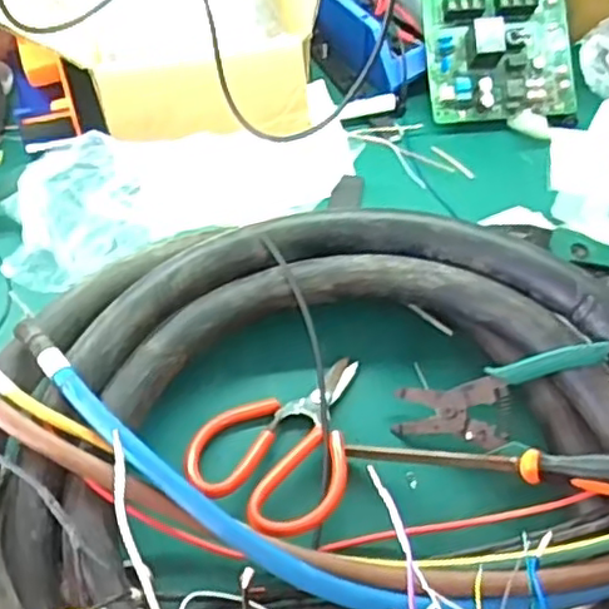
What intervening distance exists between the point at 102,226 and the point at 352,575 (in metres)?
0.396

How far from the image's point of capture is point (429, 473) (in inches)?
23.48

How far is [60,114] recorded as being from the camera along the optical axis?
2.609 feet

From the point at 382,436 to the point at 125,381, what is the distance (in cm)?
21.6

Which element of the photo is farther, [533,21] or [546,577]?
[533,21]

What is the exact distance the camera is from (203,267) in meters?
0.633

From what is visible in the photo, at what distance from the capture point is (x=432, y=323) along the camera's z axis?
68.7 cm

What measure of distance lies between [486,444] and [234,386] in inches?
8.74

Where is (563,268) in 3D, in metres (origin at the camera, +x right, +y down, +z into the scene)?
(0.205, -0.028, 0.613)

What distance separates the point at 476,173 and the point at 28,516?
0.547 meters

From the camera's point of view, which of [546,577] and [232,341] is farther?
[232,341]

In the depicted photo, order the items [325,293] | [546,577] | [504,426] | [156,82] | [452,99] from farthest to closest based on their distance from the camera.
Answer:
[452,99]
[156,82]
[325,293]
[504,426]
[546,577]

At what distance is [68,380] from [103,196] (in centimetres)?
23.5

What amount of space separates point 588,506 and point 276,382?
27.4 cm

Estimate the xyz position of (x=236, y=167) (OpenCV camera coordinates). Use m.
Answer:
(-0.068, -0.135, 0.761)

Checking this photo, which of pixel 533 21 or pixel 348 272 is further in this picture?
pixel 533 21

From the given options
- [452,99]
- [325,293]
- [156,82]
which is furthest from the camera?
[452,99]

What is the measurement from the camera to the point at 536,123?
2.704ft

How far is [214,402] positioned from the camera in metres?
0.662

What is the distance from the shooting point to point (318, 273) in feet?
2.101

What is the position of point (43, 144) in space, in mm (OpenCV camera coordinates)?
(-264, -161, 773)

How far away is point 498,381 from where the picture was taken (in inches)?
23.56

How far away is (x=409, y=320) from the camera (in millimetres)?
688
